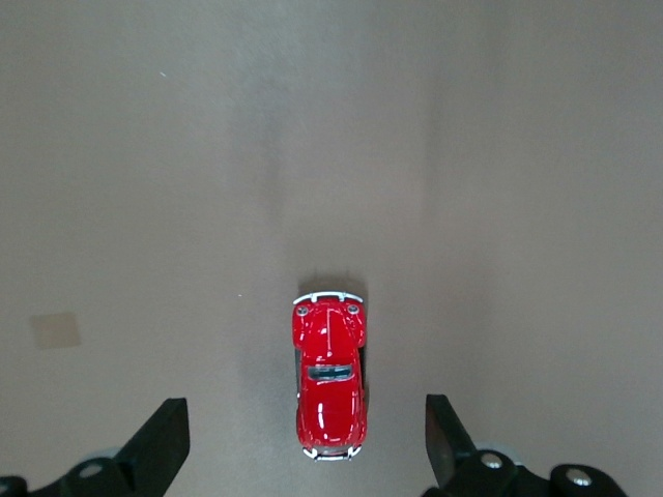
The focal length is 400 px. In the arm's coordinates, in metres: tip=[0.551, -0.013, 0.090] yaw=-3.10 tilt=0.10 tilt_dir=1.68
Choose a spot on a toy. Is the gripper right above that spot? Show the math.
Toy: at (329, 377)
Where the gripper would land: (316, 332)
Gap right in the picture ≈ 0.007 m
Gap up in the picture ≈ -0.026 m
Picture right, in the arm's axes = (cos(yaw), sin(yaw)) = (cos(-3.10), sin(-3.10)) = (-0.999, -0.042)
Picture up, in the arm's axes = (-sin(yaw), cos(yaw)) = (0.042, -0.999)
Move = gap right · picture right + gap up · picture up = 0.007 · (-0.999, -0.042) + (-0.026) · (0.042, -0.999) = (-0.008, 0.026) m
New position = tip + move = (0.551, -0.013) + (-0.008, 0.026) = (0.543, 0.013) m
Distance to move = √((-0.008)² + 0.026²) = 0.027 m
Lined up (within 0.02 m)? 0.027 ≥ 0.02, so no
